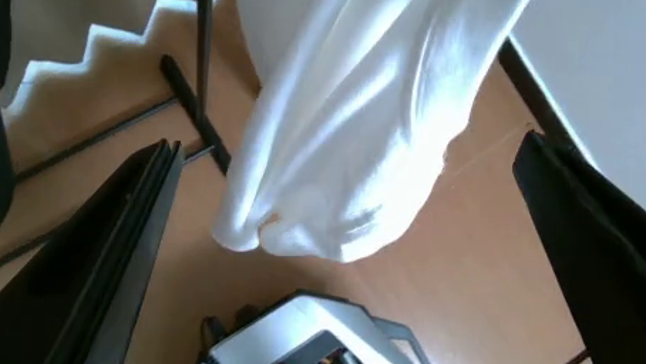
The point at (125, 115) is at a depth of 4.0ft.
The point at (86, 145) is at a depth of 3.9ft.
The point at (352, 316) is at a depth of 3.5ft.
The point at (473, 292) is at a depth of 4.7ft.
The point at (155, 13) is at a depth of 4.1ft.
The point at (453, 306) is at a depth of 4.6ft.
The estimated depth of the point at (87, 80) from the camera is 4.0ft.
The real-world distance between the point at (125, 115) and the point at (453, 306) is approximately 3.5ft.
